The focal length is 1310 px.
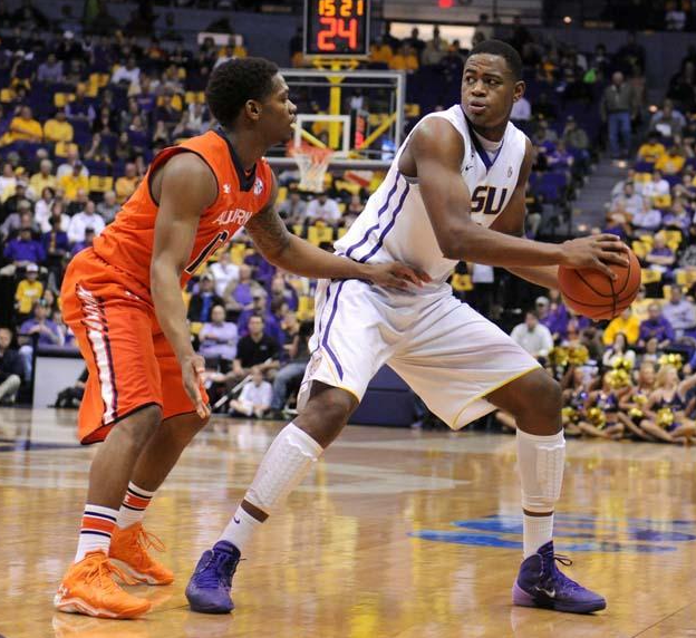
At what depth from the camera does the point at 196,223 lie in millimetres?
4159

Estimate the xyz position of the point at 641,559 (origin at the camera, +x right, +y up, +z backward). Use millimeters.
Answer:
(1226, -1003, -5473)

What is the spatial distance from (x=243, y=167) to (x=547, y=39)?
22376 mm

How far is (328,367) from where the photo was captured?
4245mm

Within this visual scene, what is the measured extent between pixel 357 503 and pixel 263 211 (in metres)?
2.97

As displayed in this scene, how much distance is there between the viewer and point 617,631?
12.9ft

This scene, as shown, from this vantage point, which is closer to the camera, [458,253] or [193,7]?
[458,253]

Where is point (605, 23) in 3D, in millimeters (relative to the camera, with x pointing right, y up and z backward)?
(5235, 6008, -26730)

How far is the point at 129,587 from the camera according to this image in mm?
4470

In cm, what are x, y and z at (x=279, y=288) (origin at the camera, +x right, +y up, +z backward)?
(-88, 39, -1686)

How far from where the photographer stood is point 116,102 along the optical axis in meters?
22.7

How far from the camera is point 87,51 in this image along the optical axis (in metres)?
24.1

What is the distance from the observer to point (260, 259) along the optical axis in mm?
18121

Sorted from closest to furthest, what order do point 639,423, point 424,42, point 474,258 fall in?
point 474,258
point 639,423
point 424,42

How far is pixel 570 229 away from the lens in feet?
63.9

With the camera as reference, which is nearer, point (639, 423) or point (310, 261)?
point (310, 261)

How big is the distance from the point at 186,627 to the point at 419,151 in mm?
1730

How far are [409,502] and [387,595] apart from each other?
2999 millimetres

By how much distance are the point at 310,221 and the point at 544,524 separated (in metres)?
13.8

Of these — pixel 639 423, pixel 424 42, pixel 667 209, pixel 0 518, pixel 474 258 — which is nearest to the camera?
pixel 474 258

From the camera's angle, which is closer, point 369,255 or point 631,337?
point 369,255

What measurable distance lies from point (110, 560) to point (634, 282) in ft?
6.66

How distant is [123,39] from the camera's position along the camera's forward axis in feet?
81.0
